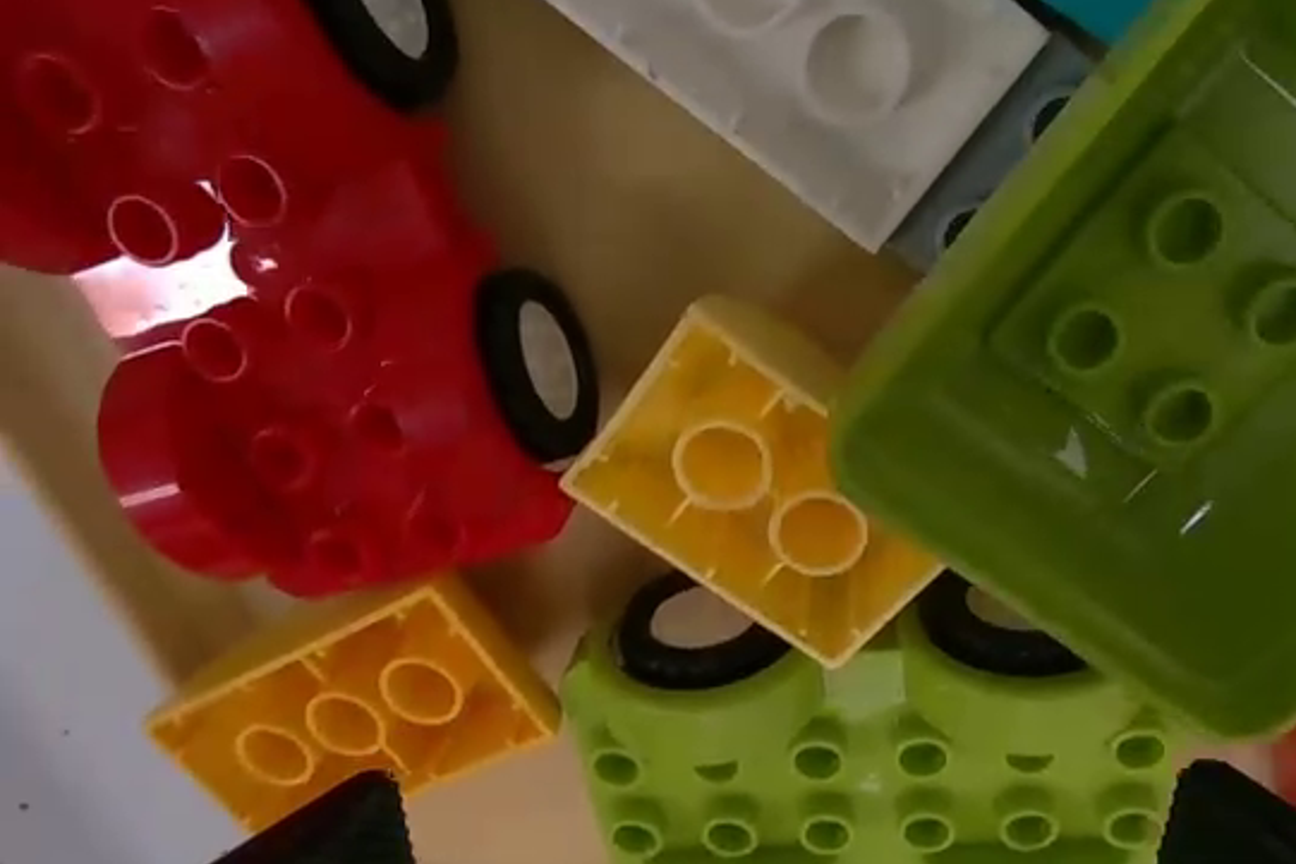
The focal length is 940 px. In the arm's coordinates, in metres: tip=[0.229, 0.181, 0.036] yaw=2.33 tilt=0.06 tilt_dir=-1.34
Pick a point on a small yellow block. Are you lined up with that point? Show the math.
Small yellow block: pixel (722, 472)
Spot straight below the gripper: (803, 616)
Gap right in the picture ≈ -0.012 m
Gap up in the picture ≈ 0.019 m
Picture right, in the arm's axes = (cos(yaw), sin(yaw)) = (cos(2.33), sin(2.33)) = (-0.688, 0.725)
Picture up, in the arm's axes = (-sin(yaw), cos(yaw)) = (-0.725, -0.688)
Move = gap right × picture right + gap up × picture up = -0.012 × (-0.688, 0.725) + 0.019 × (-0.725, -0.688) = (-0.006, -0.022) m
New position = tip + move = (0.229, 0.181) + (-0.006, -0.022) = (0.223, 0.159) m
Length of the move = √((-0.006)² + (-0.022)²) = 0.023 m
Lined up (within 0.02 m)? 0.023 ≥ 0.02, so no
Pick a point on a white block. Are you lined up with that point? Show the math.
White block: pixel (743, 17)
Spot straight below the gripper: (803, 616)
Gap right in the picture ≈ -0.008 m
Gap up in the picture ≈ 0.075 m
Picture right, in the arm's axes = (cos(yaw), sin(yaw)) = (cos(2.33), sin(2.33)) = (-0.688, 0.725)
Picture up, in the arm's axes = (-sin(yaw), cos(yaw)) = (-0.725, -0.688)
Move = gap right × picture right + gap up × picture up = -0.008 × (-0.688, 0.725) + 0.075 × (-0.725, -0.688) = (-0.049, -0.057) m
New position = tip + move = (0.229, 0.181) + (-0.049, -0.057) = (0.180, 0.124) m
Length of the move = √((-0.049)² + (-0.057)²) = 0.075 m
Lined up (within 0.02 m)? 0.075 ≥ 0.02, so no
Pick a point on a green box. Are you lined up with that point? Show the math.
Green box: pixel (1148, 496)
Spot straight below the gripper: (803, 616)
Gap right in the picture ≈ 0.040 m
Gap up in the picture ≈ 0.024 m
Picture right, in the arm's axes = (cos(yaw), sin(yaw)) = (cos(2.33), sin(2.33)) = (-0.688, 0.725)
Picture up, in the arm's axes = (-sin(yaw), cos(yaw)) = (-0.725, -0.688)
Move = gap right × picture right + gap up × picture up = 0.040 × (-0.688, 0.725) + 0.024 × (-0.725, -0.688) = (-0.045, 0.012) m
New position = tip + move = (0.229, 0.181) + (-0.045, 0.012) = (0.184, 0.193) m
Length of the move = √((-0.045)² + 0.012²) = 0.047 m
Lined up (within 0.02 m)? 0.047 ≥ 0.02, so no
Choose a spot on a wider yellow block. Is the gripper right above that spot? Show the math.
Wider yellow block: pixel (365, 707)
Spot straight below the gripper: (803, 616)
Gap right in the picture ≈ -0.069 m
Gap up in the picture ≈ -0.022 m
Picture right, in the arm's axes = (cos(yaw), sin(yaw)) = (cos(2.33), sin(2.33)) = (-0.688, 0.725)
Picture up, in the arm's axes = (-sin(yaw), cos(yaw)) = (-0.725, -0.688)
Move = gap right × picture right + gap up × picture up = -0.069 × (-0.688, 0.725) + (-0.022) × (-0.725, -0.688) = (0.063, -0.035) m
New position = tip + move = (0.229, 0.181) + (0.063, -0.035) = (0.292, 0.146) m
Length of the move = √(0.063² + (-0.035)²) = 0.072 m
Lined up (within 0.02 m)? 0.072 ≥ 0.02, so no
